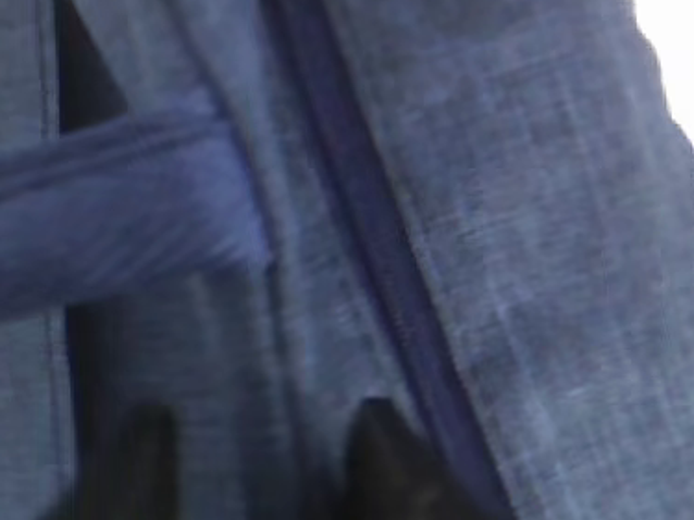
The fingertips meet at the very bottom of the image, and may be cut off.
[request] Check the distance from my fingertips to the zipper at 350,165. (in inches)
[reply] 1.8
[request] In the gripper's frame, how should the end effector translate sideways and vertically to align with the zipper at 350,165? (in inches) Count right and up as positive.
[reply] [0.4, 1.7]
